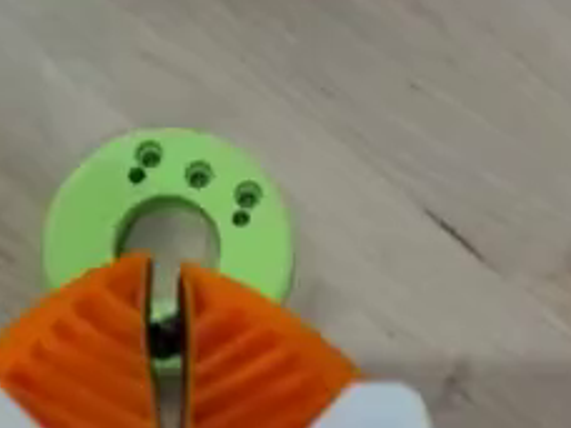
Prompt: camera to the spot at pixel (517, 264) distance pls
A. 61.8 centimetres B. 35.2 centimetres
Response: B

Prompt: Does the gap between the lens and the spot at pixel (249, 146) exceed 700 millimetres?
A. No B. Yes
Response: A

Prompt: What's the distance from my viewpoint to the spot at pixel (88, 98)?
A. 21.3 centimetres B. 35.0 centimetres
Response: B

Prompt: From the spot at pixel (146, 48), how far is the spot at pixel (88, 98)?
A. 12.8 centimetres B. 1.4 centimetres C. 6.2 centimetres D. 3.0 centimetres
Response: D

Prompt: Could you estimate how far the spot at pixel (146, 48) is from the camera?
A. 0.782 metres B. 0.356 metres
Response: B

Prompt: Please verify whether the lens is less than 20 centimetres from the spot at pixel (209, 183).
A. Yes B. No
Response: B

